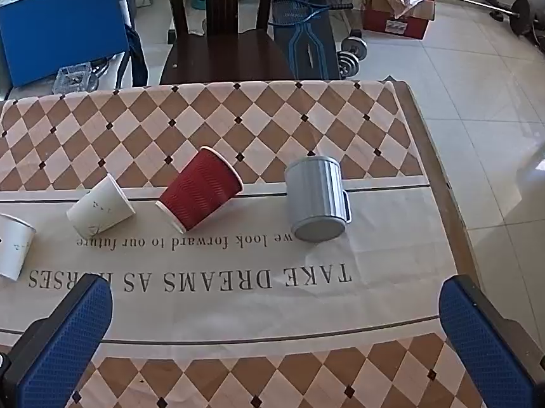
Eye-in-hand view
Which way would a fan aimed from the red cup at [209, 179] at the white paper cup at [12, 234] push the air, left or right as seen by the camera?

left

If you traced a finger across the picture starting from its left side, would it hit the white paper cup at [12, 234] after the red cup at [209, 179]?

no

